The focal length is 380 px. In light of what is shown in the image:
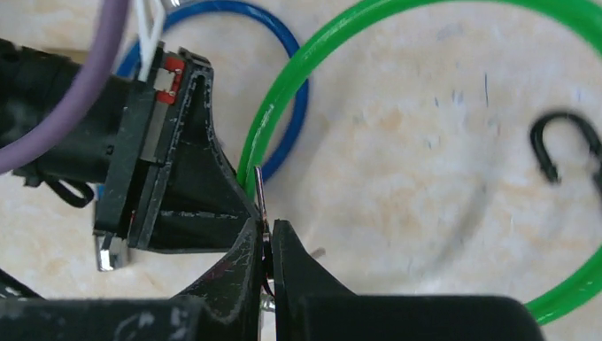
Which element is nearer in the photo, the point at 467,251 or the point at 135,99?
the point at 135,99

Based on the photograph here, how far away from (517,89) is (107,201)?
0.30 meters

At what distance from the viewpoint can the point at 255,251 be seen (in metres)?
0.10

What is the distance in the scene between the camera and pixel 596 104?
0.976 ft

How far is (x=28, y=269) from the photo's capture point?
1.096 ft

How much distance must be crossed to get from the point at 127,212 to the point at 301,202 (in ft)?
0.52

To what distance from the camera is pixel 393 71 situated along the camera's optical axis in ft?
1.04

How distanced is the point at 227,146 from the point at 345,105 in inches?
4.16

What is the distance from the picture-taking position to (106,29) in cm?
10.6

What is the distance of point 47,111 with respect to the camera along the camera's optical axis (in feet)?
0.52

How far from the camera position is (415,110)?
1.023 feet

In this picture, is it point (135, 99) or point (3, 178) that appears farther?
point (3, 178)

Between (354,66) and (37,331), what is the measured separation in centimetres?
31.4

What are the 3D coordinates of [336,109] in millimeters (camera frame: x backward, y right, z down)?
(-319, 29, -50)

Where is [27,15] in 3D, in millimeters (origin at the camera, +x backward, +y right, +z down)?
(-363, -270, -153)

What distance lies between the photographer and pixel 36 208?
34.0 cm

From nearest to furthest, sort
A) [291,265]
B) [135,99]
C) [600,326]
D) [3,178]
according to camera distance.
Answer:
[291,265], [135,99], [600,326], [3,178]
